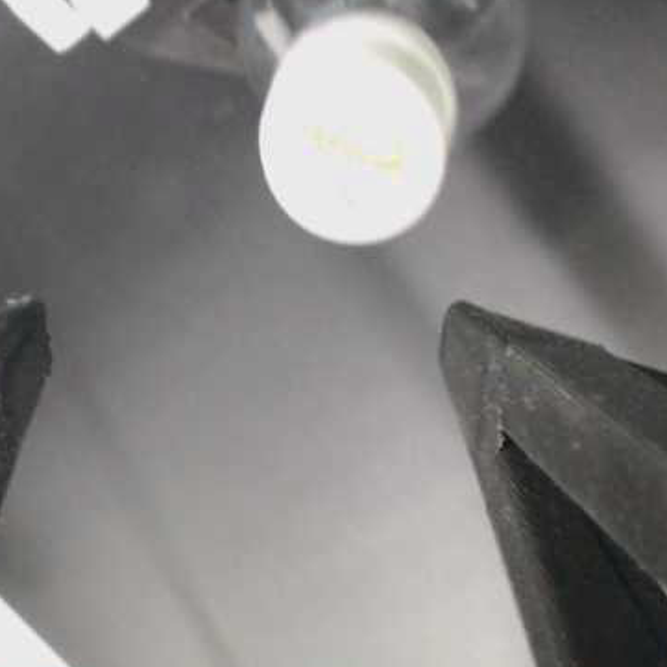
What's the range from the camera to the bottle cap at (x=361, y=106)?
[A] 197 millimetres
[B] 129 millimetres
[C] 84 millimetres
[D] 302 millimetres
A
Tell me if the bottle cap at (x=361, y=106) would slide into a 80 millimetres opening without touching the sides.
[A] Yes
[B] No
A
